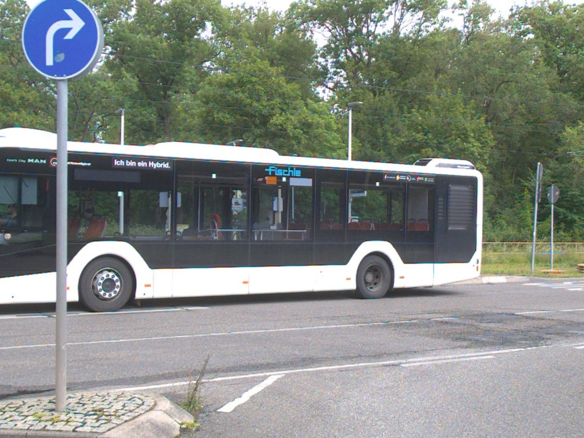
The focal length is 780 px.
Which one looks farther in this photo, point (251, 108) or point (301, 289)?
point (251, 108)

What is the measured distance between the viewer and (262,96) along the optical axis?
139 ft

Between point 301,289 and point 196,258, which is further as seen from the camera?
point 301,289

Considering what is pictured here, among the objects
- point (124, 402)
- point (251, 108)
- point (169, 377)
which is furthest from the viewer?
point (251, 108)

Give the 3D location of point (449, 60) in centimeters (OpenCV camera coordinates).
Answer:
(1362, -1303, 6687)

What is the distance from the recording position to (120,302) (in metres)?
14.1

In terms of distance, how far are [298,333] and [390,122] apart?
56786 mm

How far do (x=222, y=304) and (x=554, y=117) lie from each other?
6658 centimetres

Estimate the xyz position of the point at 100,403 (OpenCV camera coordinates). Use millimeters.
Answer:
(-1492, 1373, 6129)

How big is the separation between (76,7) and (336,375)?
14.1ft

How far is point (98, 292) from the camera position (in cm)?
1390

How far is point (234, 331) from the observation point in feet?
38.4

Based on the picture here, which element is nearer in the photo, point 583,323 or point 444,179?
point 583,323

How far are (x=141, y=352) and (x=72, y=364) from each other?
1.01 metres

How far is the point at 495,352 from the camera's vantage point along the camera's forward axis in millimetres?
9686

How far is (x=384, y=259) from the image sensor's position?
17244 millimetres

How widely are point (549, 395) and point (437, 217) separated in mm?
10901

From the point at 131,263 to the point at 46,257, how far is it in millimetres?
1499

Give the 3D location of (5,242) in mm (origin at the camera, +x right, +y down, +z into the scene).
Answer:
(-4766, 366, 13106)

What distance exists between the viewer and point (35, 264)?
1319 cm

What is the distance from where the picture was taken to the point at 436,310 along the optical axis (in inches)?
589

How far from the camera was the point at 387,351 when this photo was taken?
987 centimetres

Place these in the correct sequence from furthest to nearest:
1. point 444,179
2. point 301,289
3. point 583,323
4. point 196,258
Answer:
point 444,179 > point 301,289 > point 196,258 > point 583,323
